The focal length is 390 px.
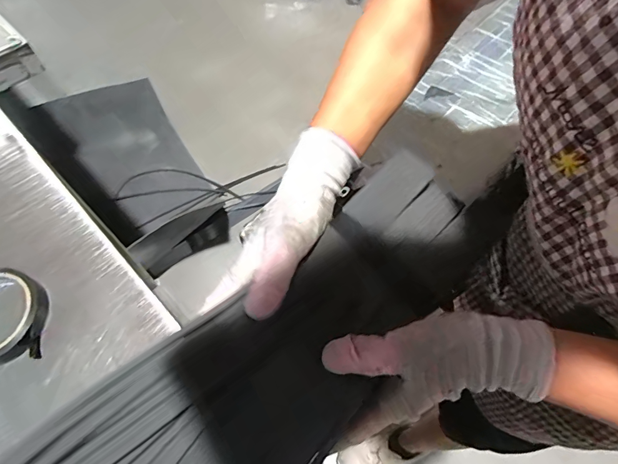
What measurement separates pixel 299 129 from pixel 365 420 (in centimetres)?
160.3

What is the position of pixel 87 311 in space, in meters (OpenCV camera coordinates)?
(-0.218, 0.078, 0.377)

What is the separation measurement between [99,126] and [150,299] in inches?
49.20

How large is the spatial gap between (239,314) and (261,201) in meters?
1.103

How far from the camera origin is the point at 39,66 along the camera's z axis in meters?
0.608

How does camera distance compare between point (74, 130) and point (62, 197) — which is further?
point (74, 130)

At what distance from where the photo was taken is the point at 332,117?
30.4 centimetres

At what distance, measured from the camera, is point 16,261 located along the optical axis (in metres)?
0.399

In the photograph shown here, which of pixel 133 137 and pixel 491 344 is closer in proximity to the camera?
pixel 491 344

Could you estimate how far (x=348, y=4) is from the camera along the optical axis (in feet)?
6.176

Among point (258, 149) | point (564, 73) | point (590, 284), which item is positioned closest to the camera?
point (564, 73)

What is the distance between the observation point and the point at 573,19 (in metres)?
0.193

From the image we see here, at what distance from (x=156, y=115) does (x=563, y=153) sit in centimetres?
149.6

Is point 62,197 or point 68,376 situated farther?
point 62,197

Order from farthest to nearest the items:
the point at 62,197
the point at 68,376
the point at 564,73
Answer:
1. the point at 62,197
2. the point at 68,376
3. the point at 564,73

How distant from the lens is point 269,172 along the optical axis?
1429 millimetres

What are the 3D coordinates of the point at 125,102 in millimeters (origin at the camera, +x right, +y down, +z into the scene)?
(-679, -481, 1425)

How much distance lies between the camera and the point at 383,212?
0.325m

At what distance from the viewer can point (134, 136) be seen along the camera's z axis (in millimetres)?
1434

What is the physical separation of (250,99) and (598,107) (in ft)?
5.618

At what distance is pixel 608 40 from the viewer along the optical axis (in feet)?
0.593

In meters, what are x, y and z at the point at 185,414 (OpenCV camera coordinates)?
(-0.079, 0.116, 0.244)

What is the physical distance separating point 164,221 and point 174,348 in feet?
3.841
